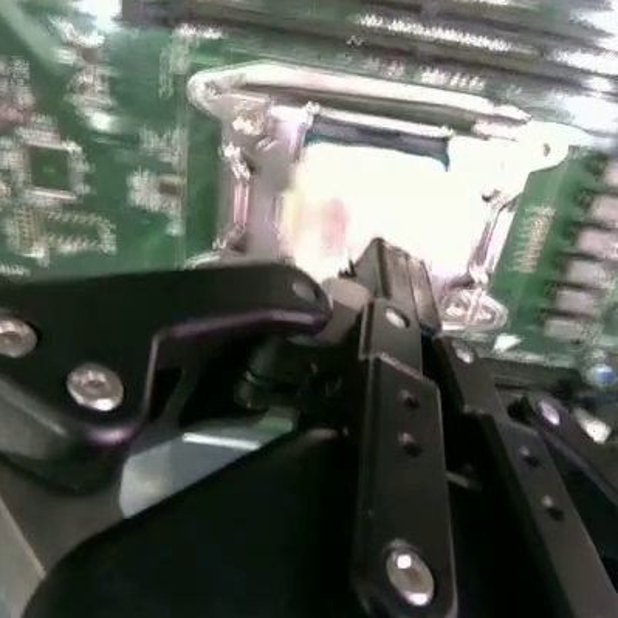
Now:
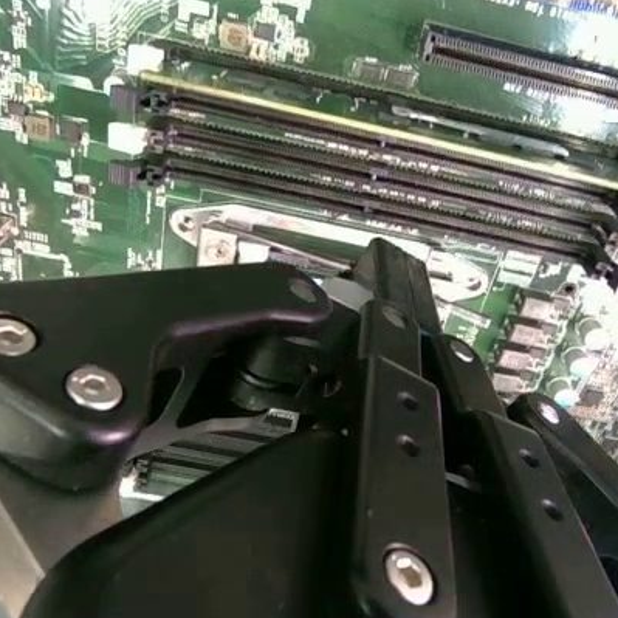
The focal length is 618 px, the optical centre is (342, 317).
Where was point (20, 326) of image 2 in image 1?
on the gripper
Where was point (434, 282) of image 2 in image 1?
[501, 147]
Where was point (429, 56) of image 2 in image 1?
out of view
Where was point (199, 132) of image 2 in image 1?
out of view
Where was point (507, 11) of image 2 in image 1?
out of view
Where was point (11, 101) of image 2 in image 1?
out of view
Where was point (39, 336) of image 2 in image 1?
on the gripper
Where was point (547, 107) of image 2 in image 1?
out of view
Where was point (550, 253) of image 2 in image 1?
out of view
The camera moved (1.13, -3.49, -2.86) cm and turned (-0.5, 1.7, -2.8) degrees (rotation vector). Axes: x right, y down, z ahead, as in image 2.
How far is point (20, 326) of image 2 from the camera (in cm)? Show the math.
In image 1: it moves with the camera, so can't triangulate
Depth by eye ≈ 7.5 cm
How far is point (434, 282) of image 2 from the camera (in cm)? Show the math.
In image 1: (501, 147)
Lens distortion: small
Corrected for the turn = (501, 147) rotated by (0.5, -1.7, 2.8) degrees = (490, 150)
Shift in y = 150 - 282 = -132 px
Pixels from centre = 150 - 317 = -167 px
Depth = (focal length × move down - pixels from centre × move ahead) / shift = (618 × (-3.49) - (-167) × (-2.86)) / (-132) = (-2156.82 - 477.62) / (-132) = -2634.44 / (-132) = 20.0 cm
